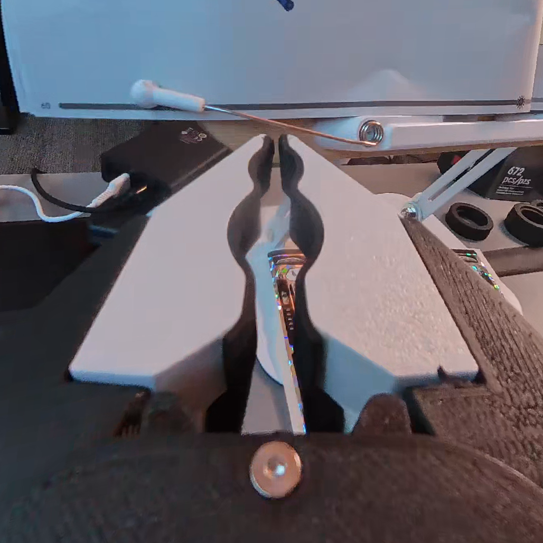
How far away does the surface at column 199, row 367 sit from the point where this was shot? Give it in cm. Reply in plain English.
From the viewpoint of this photo, the surface at column 199, row 367 is 7.2 cm away.

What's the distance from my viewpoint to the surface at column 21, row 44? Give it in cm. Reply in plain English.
Relative to the camera, the surface at column 21, row 44 sits at a depth of 13.7 cm.

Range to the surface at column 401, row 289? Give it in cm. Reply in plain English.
The depth of the surface at column 401, row 289 is 8.1 cm.

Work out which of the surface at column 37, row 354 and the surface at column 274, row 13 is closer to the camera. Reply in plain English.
Of the surface at column 37, row 354 and the surface at column 274, row 13, nearest the camera position is the surface at column 37, row 354.

